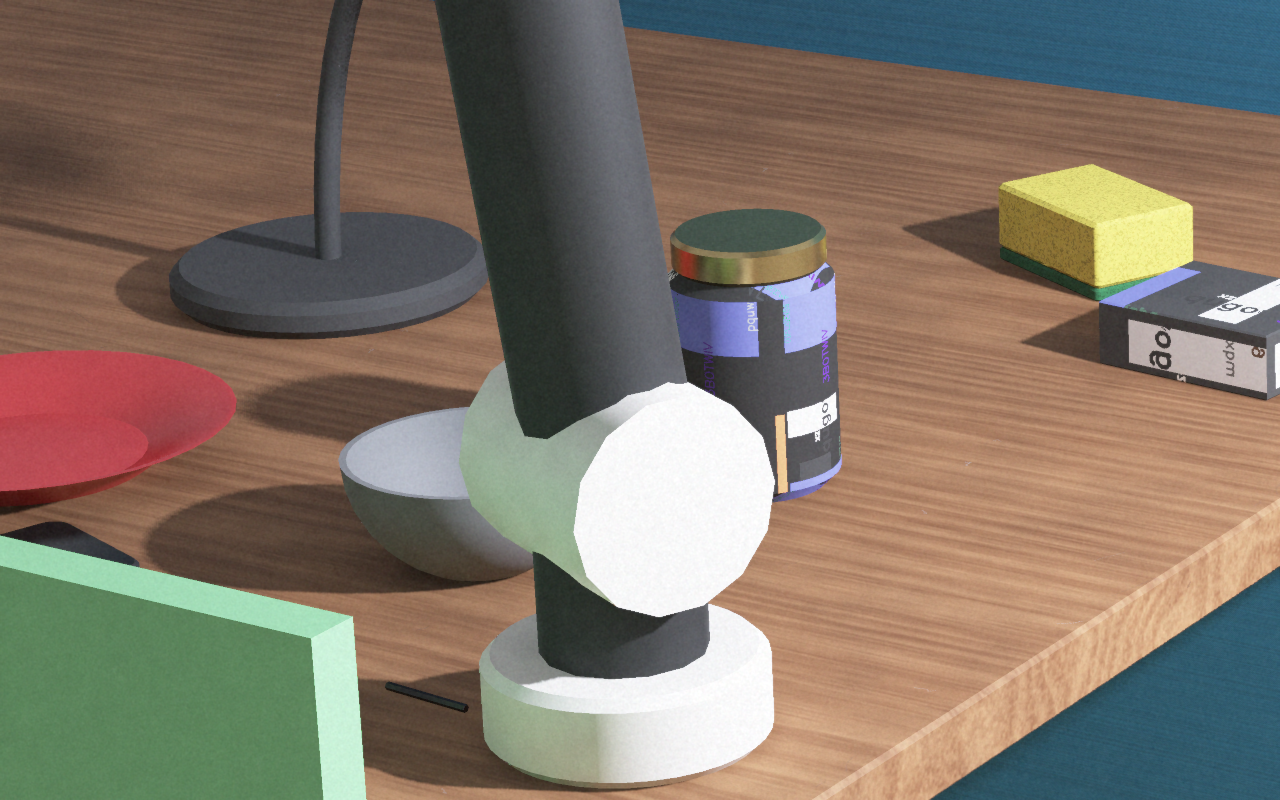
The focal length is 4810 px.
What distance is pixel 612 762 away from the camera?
1728mm

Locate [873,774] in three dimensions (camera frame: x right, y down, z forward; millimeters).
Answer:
(85, 136, 1747)

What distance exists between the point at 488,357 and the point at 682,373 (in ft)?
1.582

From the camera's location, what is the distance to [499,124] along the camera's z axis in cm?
166.8

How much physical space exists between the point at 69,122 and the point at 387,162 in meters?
0.208

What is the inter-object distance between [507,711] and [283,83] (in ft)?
3.225

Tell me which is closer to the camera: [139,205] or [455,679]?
[455,679]

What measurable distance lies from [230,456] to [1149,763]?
775 mm

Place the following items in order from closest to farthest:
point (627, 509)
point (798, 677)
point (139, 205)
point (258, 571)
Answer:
1. point (627, 509)
2. point (798, 677)
3. point (258, 571)
4. point (139, 205)

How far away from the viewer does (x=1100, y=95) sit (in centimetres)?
256.8

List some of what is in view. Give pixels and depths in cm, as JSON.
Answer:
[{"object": "box", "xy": [1198, 329], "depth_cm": 210.9}, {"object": "jar", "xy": [764, 333], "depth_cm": 197.6}]

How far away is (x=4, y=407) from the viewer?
2.150 m

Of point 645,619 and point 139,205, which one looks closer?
point 645,619

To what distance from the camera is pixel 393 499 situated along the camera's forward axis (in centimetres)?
190.3

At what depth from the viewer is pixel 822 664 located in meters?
1.837

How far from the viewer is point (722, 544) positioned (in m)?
1.726

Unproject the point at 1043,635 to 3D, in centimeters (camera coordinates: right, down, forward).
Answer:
(15.5, 9.1, 185.4)

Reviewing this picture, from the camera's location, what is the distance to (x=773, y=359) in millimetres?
1980
